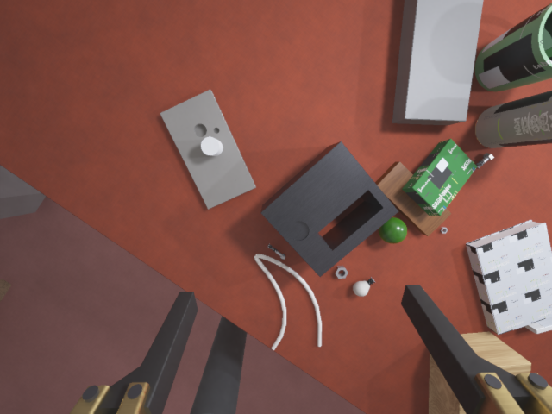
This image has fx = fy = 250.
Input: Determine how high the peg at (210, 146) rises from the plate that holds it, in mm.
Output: 28 millimetres
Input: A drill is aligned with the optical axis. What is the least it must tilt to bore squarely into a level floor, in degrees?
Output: 9°
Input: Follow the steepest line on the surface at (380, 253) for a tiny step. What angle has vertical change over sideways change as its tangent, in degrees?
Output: 0°
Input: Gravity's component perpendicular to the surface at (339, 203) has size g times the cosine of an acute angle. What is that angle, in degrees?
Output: 0°
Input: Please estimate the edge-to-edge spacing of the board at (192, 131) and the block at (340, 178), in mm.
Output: 29 millimetres
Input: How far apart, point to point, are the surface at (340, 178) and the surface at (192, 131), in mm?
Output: 235 millimetres
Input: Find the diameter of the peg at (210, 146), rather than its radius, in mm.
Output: 26 millimetres
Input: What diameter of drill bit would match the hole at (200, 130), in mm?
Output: 20 millimetres
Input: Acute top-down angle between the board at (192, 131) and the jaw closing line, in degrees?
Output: 68°
